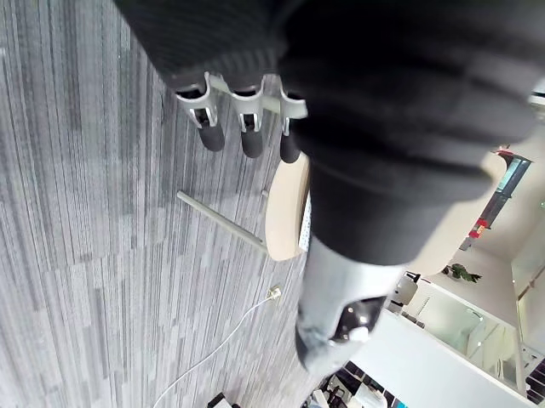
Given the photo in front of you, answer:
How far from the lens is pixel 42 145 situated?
0.519m

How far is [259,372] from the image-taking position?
6.910 ft

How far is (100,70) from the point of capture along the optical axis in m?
0.533

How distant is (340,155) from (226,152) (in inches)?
33.80

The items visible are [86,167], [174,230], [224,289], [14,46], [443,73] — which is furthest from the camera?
[224,289]

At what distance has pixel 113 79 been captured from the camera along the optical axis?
21.92 inches

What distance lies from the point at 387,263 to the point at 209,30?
6.9 centimetres

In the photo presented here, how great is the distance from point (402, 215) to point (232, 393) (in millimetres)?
2276

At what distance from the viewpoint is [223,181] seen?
0.915 meters

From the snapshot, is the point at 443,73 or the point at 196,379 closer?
the point at 443,73

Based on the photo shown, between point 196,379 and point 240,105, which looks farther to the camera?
point 196,379

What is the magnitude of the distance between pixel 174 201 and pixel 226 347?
1.050 metres

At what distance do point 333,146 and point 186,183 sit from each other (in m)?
0.822

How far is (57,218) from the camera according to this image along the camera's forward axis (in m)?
0.596

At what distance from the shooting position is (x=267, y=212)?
50.9 cm

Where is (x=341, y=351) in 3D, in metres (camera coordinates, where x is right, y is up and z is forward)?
(0.025, -0.058, 0.106)

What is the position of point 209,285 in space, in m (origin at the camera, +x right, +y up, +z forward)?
(-0.301, -0.319, 1.109)

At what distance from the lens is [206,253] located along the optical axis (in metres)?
1.013

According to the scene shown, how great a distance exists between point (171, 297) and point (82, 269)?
354 millimetres

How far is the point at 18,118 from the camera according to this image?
18.70 inches

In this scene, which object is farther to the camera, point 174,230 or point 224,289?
point 224,289

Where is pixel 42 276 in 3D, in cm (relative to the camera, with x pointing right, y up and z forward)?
(-58.2, -16.0, 62.6)

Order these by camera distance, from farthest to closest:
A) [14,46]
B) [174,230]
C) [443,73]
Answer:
[174,230] > [14,46] > [443,73]
